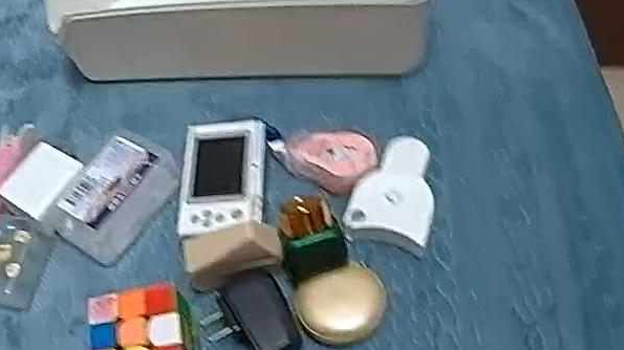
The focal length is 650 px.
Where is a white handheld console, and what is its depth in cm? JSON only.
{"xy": [224, 180], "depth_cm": 43.5}
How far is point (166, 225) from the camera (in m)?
0.450
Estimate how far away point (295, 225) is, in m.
0.388
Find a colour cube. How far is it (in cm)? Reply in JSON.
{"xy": [146, 348], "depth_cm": 34.3}
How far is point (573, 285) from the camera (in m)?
0.362
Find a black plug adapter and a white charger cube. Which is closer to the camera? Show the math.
Black plug adapter: at (266, 332), depth ≈ 36.7 cm
White charger cube: at (36, 180), depth ≈ 45.9 cm
Depths: 36.7 < 45.9
Answer: black plug adapter
